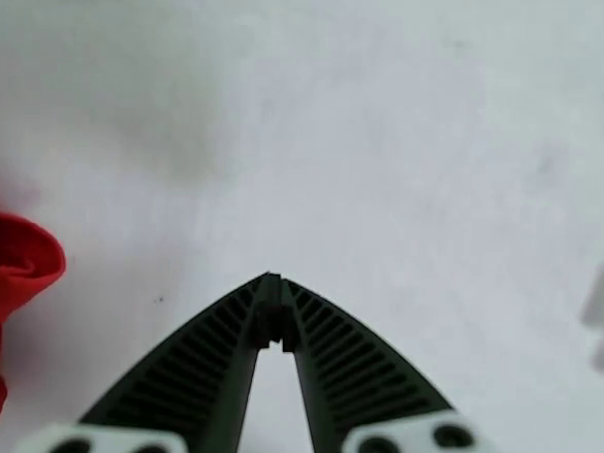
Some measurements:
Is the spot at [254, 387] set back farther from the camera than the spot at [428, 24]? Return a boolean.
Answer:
true
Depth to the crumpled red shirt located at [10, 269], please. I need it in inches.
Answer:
about 5.0 inches
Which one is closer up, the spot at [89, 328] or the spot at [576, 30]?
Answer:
the spot at [576, 30]
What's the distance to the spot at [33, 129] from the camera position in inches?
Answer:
about 5.9 inches
